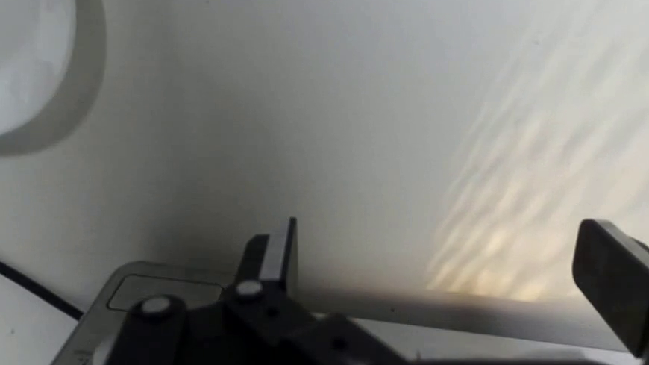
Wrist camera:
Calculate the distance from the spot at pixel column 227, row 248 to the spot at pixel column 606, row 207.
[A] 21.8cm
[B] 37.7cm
[A] 21.8cm
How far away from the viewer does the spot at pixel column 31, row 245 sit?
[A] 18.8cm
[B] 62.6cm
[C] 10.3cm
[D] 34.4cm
[D] 34.4cm
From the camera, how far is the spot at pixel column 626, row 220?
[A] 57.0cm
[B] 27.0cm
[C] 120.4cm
[B] 27.0cm
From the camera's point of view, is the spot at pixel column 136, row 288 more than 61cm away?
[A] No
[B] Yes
[A] No
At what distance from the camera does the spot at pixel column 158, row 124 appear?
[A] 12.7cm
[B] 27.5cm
[B] 27.5cm
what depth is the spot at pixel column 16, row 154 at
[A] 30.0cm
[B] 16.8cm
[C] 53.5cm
[A] 30.0cm
